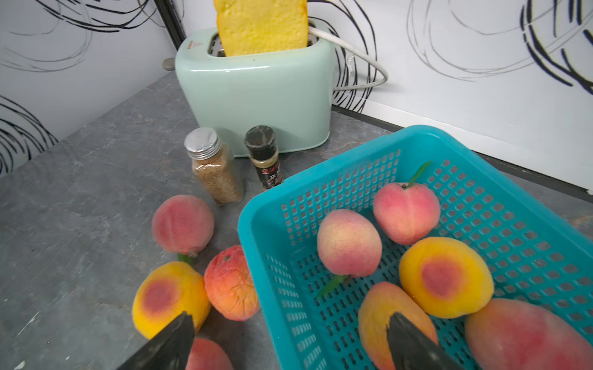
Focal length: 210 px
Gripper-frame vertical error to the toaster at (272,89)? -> up 7.0 cm
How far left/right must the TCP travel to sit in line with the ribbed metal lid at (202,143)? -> left 11.1 cm
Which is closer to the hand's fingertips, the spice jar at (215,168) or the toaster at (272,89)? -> the spice jar
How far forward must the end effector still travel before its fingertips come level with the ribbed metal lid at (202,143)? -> 18.7 cm
